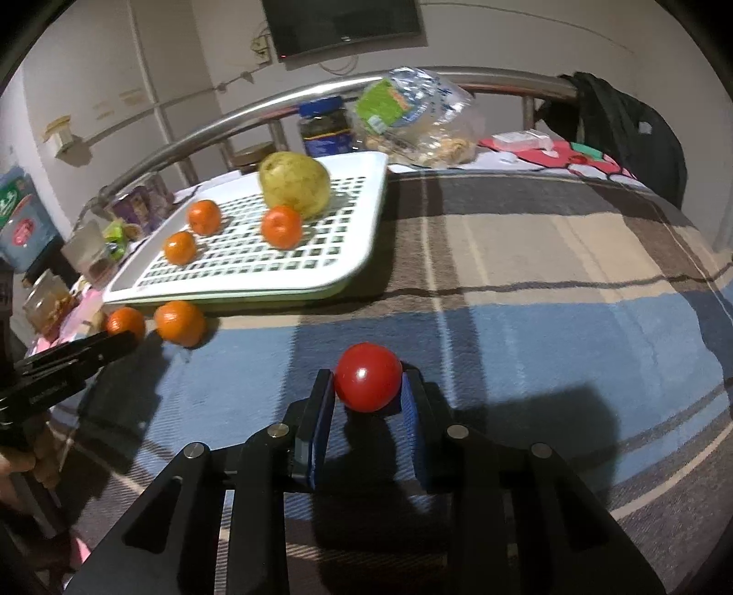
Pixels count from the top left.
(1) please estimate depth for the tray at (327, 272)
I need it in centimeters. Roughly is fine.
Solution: ~16 centimeters
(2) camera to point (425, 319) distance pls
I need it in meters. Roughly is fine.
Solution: ~0.17 meters
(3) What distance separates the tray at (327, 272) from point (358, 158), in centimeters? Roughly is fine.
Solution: ~24 centimeters
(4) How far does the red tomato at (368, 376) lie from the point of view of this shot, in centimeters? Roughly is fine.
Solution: ~11 centimeters
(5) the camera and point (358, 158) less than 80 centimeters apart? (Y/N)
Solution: Y
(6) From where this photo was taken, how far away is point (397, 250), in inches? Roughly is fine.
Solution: ~9 inches
